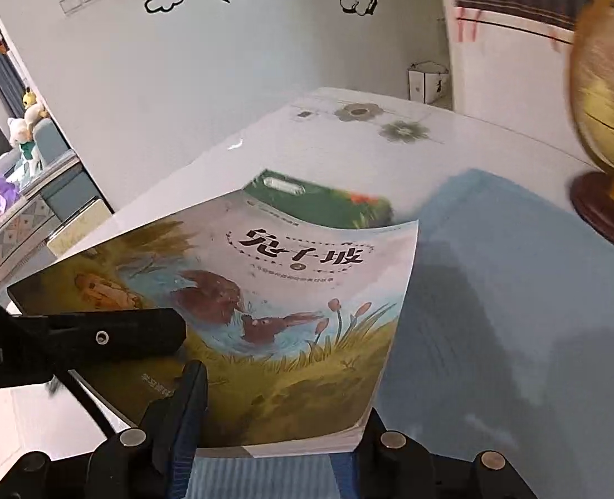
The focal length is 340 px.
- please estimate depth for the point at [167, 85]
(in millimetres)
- 1225 mm
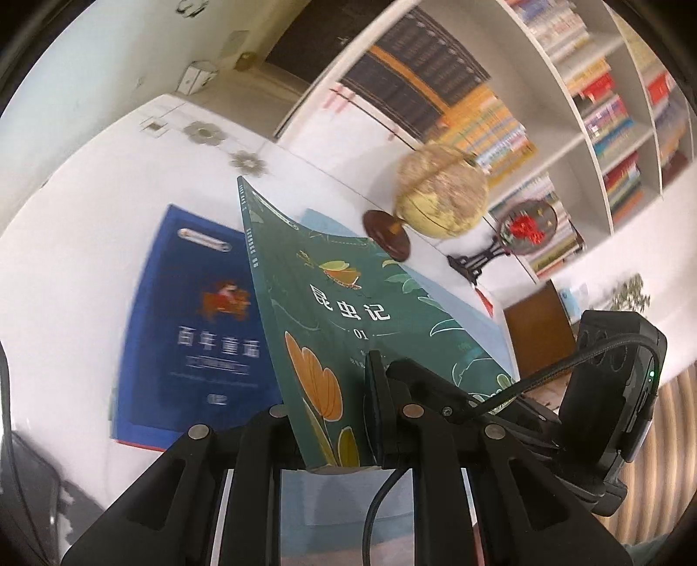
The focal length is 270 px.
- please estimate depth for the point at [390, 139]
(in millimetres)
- 496 mm
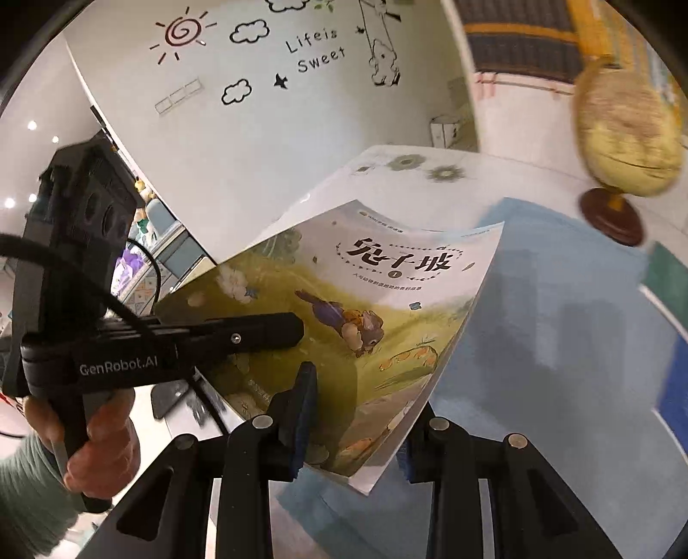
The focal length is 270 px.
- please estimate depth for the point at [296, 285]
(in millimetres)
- 160 mm
